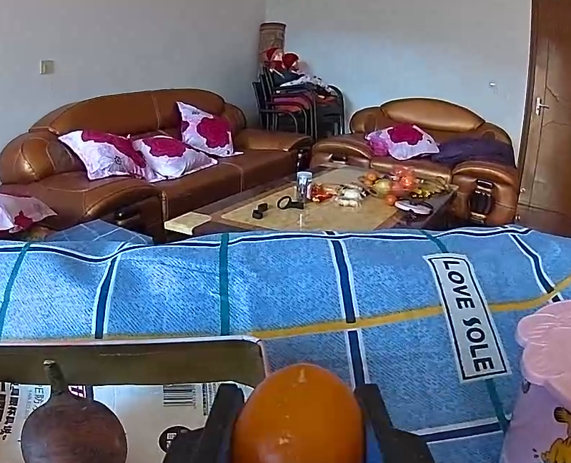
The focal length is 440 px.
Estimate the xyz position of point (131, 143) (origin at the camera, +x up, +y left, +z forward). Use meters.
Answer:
(0.516, 0.865, 2.357)

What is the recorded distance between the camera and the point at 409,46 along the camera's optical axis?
3.735 m

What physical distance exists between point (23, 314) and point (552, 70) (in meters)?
4.231

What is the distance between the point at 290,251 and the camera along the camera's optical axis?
0.983 feet

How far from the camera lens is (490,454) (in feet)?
0.641

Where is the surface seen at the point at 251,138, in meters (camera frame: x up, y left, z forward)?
(0.729, 0.265, 3.361)

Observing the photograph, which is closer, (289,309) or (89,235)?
(289,309)

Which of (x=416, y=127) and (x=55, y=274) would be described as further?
(x=416, y=127)

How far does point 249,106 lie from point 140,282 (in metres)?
4.066

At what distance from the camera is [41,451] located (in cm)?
14.7

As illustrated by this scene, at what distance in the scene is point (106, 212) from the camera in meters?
1.814

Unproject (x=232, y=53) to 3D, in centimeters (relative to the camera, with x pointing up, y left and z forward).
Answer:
(168.5, 49.4, 387.3)

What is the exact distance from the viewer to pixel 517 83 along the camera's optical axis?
11.214 ft

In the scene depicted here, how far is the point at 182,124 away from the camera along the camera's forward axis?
9.543 feet

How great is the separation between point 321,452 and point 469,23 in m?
4.238

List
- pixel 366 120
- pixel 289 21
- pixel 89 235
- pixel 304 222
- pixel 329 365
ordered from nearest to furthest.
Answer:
pixel 329 365
pixel 89 235
pixel 304 222
pixel 366 120
pixel 289 21

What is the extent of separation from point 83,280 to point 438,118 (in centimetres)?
359.2

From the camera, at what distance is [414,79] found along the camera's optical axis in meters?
3.798

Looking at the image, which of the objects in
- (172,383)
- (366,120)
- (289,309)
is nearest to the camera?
(172,383)

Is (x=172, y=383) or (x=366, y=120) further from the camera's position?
(x=366, y=120)

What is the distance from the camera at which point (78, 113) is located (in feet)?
7.771

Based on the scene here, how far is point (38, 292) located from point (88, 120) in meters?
2.458

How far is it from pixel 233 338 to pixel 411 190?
1743 mm
